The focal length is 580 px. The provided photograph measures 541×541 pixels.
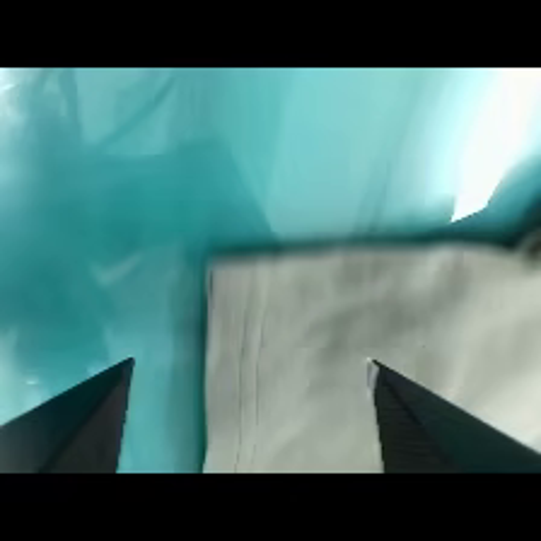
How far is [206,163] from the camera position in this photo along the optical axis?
0.177 meters

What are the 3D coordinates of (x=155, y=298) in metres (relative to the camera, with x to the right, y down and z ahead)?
(-0.032, 0.006, 0.192)

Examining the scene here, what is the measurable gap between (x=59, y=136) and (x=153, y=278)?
2.09 inches

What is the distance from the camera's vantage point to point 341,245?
205mm

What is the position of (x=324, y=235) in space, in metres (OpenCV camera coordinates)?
(0.025, -0.015, 0.201)

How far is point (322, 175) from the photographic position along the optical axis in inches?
7.50

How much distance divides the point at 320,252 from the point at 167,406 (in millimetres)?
80

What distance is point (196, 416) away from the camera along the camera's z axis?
0.726ft

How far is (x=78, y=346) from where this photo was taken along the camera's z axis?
19.2 centimetres

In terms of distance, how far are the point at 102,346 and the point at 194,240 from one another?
48mm

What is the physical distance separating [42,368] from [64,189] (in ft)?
0.204

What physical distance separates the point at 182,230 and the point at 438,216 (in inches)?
3.74

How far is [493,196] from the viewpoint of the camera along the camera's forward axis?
0.217 metres

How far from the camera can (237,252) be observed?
19.4 cm

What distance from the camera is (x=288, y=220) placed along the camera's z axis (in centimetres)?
19.4

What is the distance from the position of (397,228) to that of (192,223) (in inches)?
2.98

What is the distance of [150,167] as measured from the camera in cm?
17.2

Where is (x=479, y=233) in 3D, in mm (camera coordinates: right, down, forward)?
(87, -18, 222)
